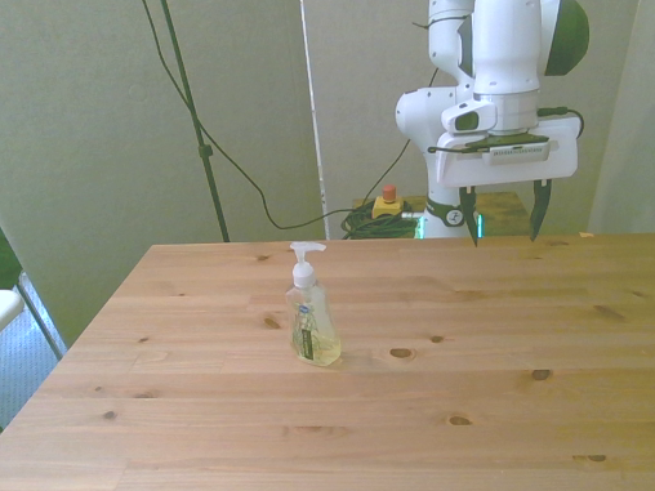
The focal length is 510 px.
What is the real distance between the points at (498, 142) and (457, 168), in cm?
6.4
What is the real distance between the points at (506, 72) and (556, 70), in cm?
13.2
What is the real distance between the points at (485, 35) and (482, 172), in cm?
17.4
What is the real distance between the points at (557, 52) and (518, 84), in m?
0.110
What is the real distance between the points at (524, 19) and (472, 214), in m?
0.259
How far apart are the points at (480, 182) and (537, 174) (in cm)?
7.9
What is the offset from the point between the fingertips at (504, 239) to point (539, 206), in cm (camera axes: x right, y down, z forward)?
4.2, -4.4, -3.5
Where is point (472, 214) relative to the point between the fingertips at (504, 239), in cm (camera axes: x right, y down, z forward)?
-5.5, -3.4, -2.9
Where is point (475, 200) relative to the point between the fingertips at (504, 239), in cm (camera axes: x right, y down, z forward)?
-5.3, -5.3, -3.9
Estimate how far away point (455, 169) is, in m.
0.708
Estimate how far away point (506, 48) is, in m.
0.615
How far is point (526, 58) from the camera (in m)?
0.622
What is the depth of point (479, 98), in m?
0.664
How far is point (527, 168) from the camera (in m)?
0.706
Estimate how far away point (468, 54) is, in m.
0.682
